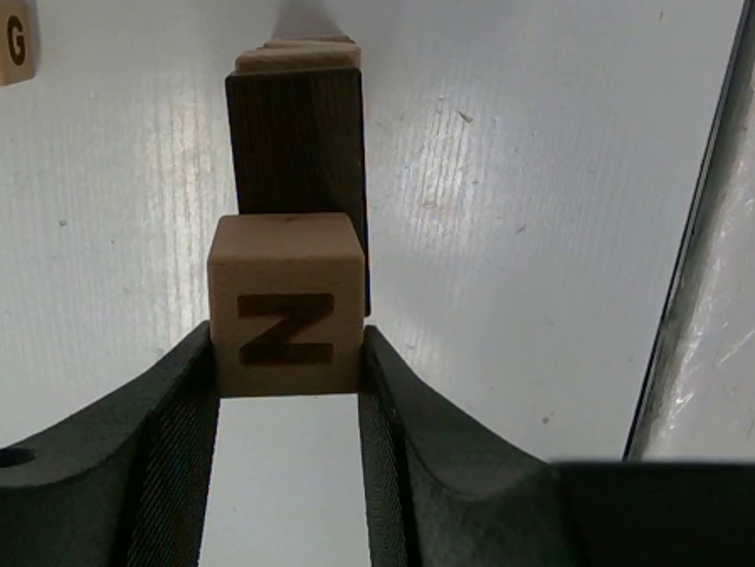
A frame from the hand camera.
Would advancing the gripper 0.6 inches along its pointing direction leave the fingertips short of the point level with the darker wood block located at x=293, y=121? yes
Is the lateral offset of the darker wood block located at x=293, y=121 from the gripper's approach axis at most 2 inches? yes
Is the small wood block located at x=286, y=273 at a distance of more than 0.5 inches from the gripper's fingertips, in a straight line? yes
